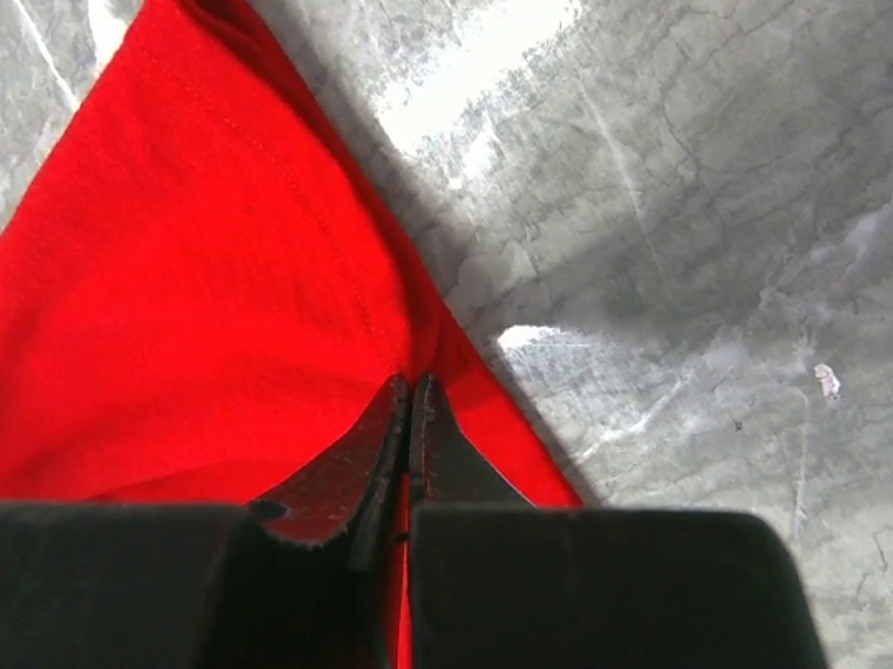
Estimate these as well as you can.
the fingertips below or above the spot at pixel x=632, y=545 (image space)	Above.
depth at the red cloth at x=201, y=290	18.3 cm.
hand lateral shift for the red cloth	Left: 6.1 cm.
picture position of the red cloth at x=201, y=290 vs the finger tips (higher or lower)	Higher.
